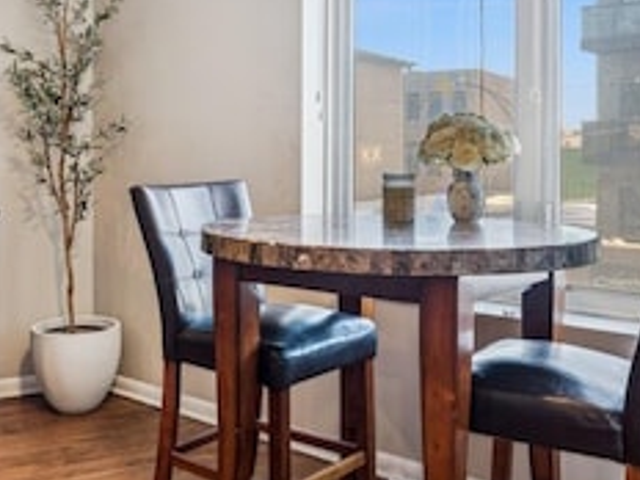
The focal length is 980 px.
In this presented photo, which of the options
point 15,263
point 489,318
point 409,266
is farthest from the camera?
point 15,263

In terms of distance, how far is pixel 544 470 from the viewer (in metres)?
2.57

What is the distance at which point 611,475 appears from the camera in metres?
2.84

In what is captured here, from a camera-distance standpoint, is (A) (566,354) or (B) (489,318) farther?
(B) (489,318)

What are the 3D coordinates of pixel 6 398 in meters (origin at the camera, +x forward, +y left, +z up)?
(4.40, 1.41, -0.71)

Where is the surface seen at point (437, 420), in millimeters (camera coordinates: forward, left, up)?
(2109, -241, -374)

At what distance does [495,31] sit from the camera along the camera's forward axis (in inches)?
123

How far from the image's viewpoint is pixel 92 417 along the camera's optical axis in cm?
410

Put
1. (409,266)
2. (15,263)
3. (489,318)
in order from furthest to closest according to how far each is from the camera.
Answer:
1. (15,263)
2. (489,318)
3. (409,266)

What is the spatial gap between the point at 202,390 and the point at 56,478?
37.6 inches

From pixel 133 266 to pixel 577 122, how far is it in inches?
88.1

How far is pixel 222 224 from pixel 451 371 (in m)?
0.85

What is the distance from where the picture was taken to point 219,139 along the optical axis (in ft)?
13.0

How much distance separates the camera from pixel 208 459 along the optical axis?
11.1ft

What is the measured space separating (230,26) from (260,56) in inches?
9.0

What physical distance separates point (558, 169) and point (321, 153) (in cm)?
97

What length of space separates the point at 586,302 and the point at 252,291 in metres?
1.07

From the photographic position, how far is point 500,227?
8.50ft

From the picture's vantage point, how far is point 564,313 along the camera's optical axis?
2.86 m

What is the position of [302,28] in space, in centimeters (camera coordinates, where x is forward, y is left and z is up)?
(361, 7, 79)

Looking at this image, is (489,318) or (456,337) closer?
(456,337)

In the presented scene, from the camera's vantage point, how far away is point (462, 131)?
257cm
